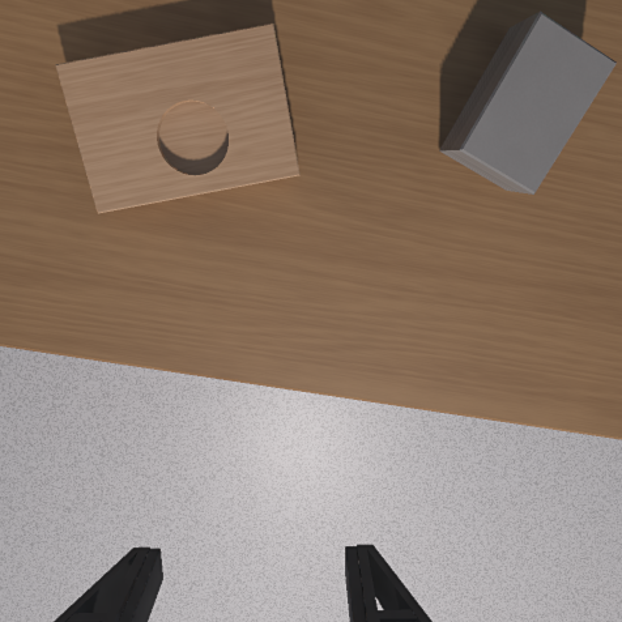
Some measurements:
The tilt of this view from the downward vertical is 16°.
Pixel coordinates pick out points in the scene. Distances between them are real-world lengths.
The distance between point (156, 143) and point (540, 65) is 15.1 centimetres.
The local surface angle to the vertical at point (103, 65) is 90°.
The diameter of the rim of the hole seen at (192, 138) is 2.9 centimetres.
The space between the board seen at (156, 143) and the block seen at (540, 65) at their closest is 6.2 centimetres.
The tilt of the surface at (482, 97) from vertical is 1°.
